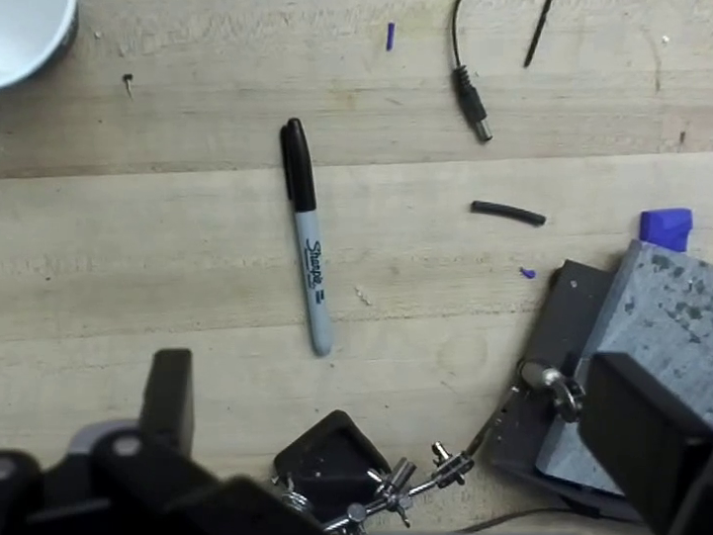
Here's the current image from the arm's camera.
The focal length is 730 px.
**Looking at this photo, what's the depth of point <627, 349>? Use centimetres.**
Around 44.8 centimetres.

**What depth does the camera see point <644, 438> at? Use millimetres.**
Around 144 millimetres.

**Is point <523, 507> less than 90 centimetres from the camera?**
Yes.

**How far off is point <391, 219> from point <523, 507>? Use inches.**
Around 8.4 inches.

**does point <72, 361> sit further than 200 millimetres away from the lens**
Yes.

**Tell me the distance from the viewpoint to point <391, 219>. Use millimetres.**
Around 428 millimetres.

